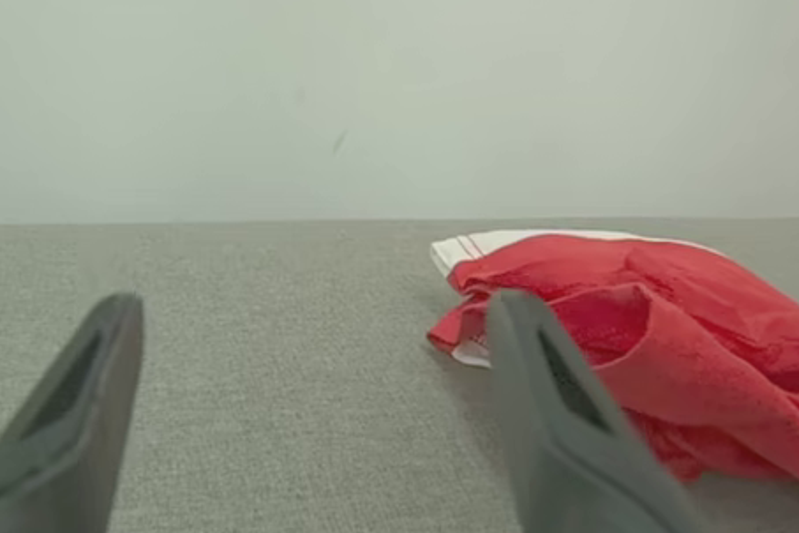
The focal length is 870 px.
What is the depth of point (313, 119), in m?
0.617
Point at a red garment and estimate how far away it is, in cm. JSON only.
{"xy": [769, 394], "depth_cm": 23.2}
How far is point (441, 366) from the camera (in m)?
0.328
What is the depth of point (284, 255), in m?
0.415
